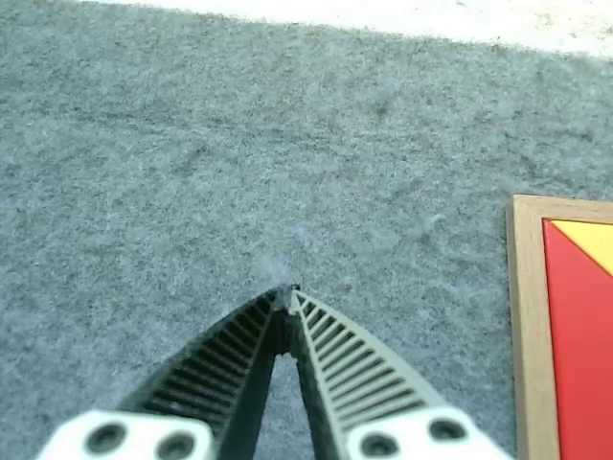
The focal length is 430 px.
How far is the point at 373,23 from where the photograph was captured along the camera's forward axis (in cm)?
22.4

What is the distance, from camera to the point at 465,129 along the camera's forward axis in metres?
0.194

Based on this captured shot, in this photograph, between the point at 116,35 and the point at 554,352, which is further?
the point at 116,35

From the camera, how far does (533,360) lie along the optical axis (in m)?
0.147

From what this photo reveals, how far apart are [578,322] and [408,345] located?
0.058 meters

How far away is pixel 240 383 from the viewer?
89mm

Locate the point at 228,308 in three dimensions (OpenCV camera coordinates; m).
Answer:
(-0.030, 0.030, 0.168)

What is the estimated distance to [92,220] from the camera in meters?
0.190

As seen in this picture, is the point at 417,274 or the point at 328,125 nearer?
the point at 417,274

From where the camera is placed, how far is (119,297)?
174mm

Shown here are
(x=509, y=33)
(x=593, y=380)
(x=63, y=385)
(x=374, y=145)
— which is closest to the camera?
(x=593, y=380)

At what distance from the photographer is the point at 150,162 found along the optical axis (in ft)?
0.654

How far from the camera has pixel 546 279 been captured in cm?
15.8

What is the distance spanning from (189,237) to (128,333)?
44 mm

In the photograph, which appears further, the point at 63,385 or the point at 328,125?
the point at 328,125

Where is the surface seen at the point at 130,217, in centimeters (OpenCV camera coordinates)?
(-7.7, -0.6, 18.9)

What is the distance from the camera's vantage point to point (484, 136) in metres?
0.192

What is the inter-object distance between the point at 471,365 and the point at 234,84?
164 millimetres

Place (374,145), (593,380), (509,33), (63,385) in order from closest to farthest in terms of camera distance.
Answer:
1. (593,380)
2. (63,385)
3. (374,145)
4. (509,33)

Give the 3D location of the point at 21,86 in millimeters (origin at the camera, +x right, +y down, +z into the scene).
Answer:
(-147, -75, 223)

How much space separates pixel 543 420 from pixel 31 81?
0.273 meters

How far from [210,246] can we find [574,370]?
14.0cm

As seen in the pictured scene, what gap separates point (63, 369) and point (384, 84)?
7.23 inches
